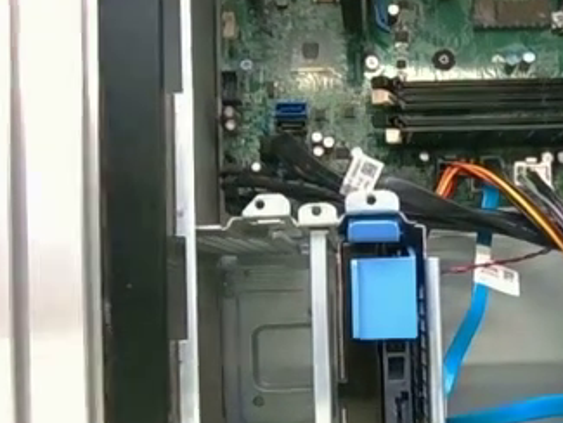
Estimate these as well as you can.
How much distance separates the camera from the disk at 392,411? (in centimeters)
Around 21.8 cm
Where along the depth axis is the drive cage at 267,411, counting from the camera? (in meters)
Around 0.370 m
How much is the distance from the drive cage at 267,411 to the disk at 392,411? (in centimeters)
Around 16.3 cm
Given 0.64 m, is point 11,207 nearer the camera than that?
Yep
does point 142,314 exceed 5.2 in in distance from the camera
Yep
